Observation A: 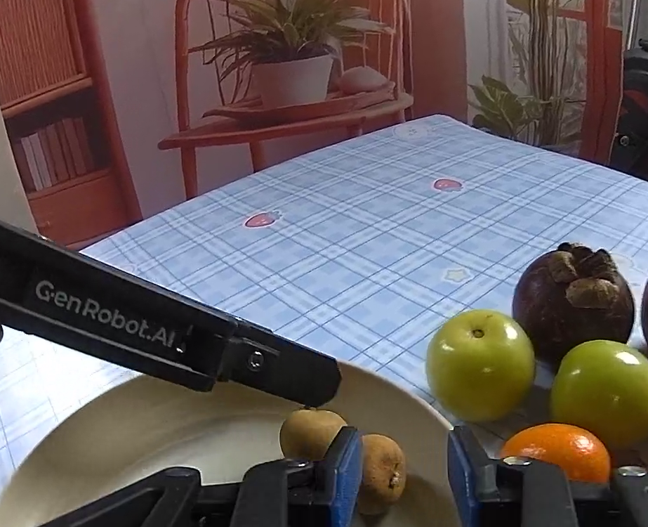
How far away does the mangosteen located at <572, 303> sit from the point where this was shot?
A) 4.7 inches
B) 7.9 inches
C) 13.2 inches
B
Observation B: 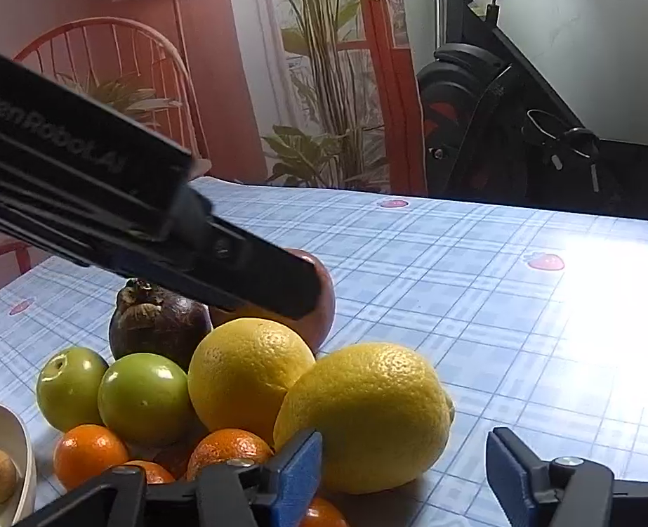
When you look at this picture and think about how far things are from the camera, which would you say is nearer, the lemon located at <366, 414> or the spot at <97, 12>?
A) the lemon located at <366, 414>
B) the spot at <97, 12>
A
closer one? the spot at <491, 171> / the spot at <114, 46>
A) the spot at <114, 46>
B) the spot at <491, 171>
A
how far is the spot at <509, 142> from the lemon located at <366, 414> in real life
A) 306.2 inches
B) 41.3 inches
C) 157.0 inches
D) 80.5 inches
B
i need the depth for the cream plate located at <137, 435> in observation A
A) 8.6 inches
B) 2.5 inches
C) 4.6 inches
A
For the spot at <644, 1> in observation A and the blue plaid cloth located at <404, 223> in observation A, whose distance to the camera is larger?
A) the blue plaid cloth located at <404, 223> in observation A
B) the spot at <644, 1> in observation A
B
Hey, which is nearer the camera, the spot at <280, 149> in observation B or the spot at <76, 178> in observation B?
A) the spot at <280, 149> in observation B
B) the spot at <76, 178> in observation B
B
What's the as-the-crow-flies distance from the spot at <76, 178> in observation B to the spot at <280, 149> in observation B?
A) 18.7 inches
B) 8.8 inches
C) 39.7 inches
C
